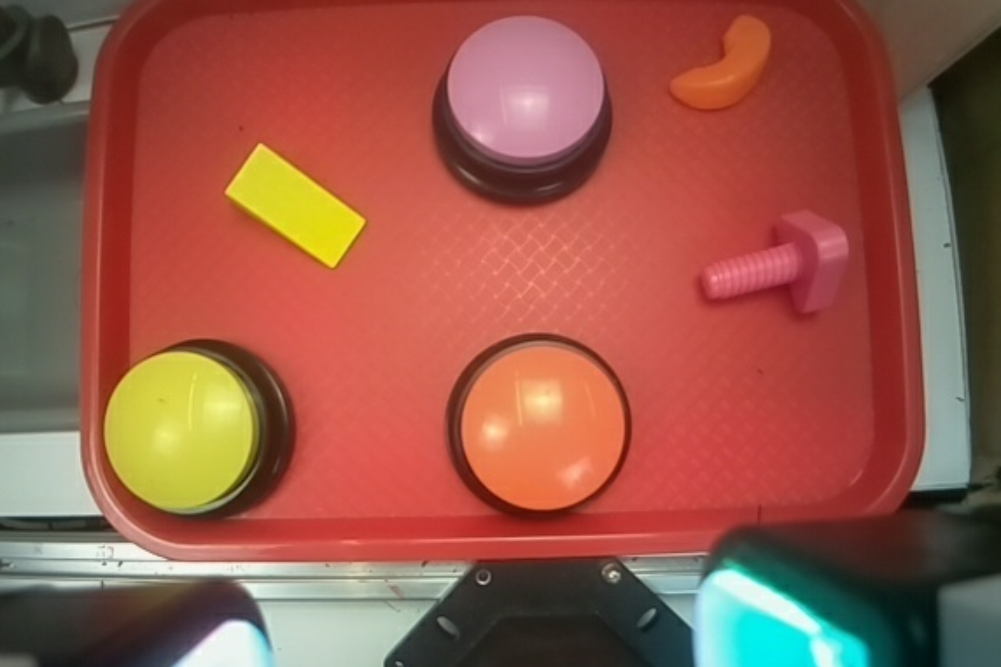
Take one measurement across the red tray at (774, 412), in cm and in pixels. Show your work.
Real span ≈ 41.1 cm
Edges: (84, 271), (912, 271)
Span in the image = 912 − 84 = 828 px
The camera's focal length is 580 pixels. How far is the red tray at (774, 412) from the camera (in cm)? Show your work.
Distance = focal length × real span / span in the image = 580 × 41.1 / 828 = 28.8 cm
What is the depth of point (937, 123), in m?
0.30
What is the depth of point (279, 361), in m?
0.28
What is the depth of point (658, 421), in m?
0.29
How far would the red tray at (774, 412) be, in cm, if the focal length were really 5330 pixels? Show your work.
Distance = focal length × real span / span in the image = 5330 × 41.1 / 828 = 264.6 cm
